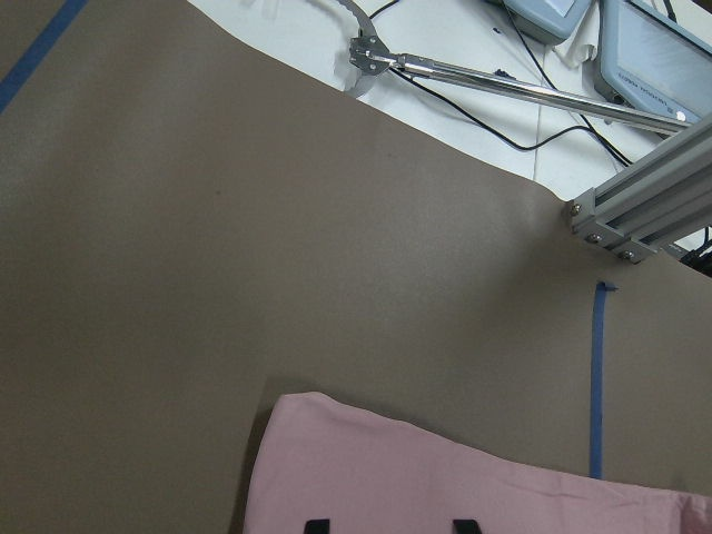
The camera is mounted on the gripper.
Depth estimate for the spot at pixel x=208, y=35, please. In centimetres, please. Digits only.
33.9
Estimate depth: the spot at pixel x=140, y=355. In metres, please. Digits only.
0.251
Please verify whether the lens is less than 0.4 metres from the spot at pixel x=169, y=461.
Yes.
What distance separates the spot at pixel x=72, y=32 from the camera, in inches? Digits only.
11.9
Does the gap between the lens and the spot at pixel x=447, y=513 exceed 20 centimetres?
Yes.
